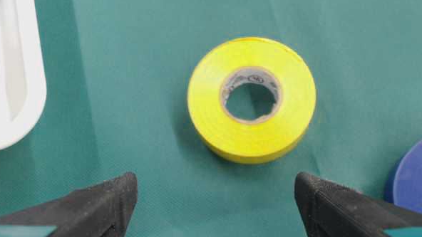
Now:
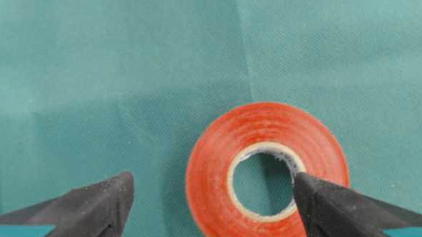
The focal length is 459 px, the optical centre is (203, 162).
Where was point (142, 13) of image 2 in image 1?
out of view
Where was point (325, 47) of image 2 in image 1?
out of view
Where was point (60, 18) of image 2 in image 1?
out of view
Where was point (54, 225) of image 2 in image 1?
on the gripper
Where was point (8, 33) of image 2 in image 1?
out of view
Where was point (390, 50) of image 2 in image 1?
out of view
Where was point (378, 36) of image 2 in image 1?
out of view
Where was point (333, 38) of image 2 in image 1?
out of view
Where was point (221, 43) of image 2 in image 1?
out of view
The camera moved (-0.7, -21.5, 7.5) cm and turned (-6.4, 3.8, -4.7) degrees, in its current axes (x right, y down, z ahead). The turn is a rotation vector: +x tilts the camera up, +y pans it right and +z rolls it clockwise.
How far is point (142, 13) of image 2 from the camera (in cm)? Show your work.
Match in image 1: out of view, so can't triangulate
Estimated depth ≈ 24.0 cm
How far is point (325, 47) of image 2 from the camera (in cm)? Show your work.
Match in image 1: out of view, so can't triangulate
Estimated depth ≈ 23.6 cm
